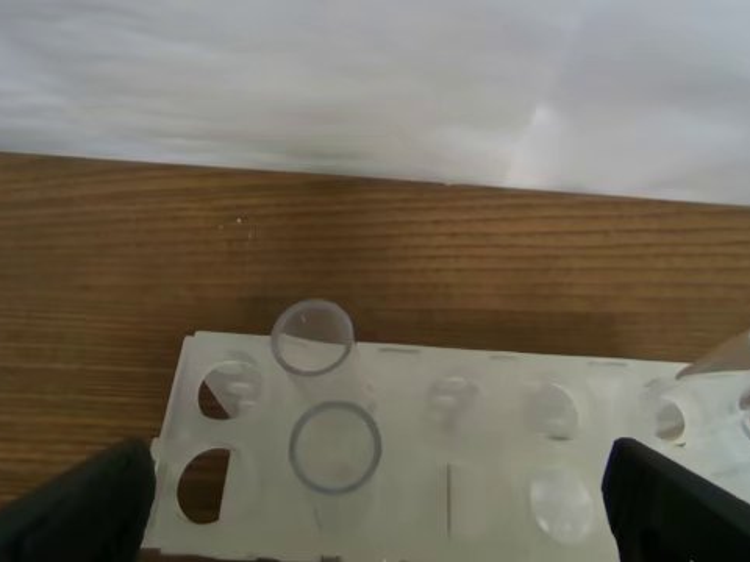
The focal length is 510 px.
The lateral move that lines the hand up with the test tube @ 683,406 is 8.2 cm to the right.
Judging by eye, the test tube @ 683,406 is 13.7 cm from the camera.
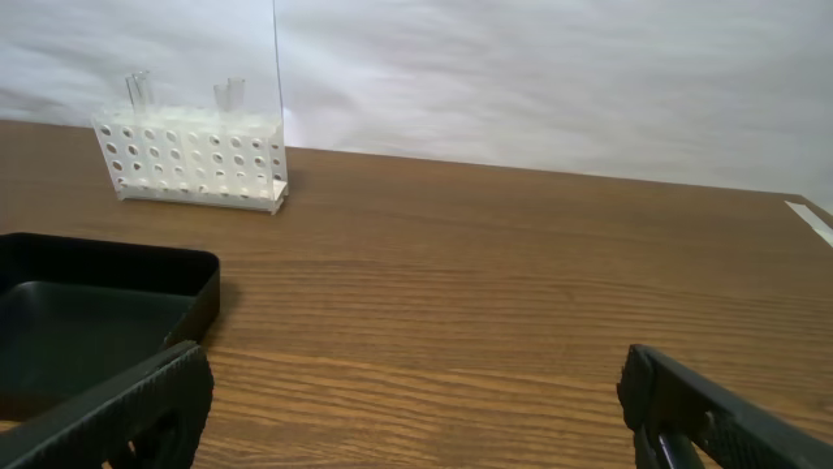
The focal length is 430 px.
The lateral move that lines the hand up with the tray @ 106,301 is 24.8 cm to the left.
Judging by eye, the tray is 33.5 cm from the camera.
